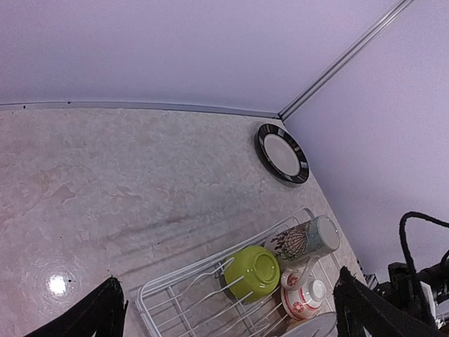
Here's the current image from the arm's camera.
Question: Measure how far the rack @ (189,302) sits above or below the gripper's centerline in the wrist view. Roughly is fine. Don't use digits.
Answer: Down by twenty-eight centimetres

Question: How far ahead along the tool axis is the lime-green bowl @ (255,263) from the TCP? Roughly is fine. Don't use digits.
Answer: Twenty-three centimetres

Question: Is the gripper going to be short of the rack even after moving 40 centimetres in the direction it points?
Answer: No

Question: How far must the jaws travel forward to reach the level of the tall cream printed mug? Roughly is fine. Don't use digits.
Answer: Twenty-six centimetres

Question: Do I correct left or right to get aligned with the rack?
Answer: Left

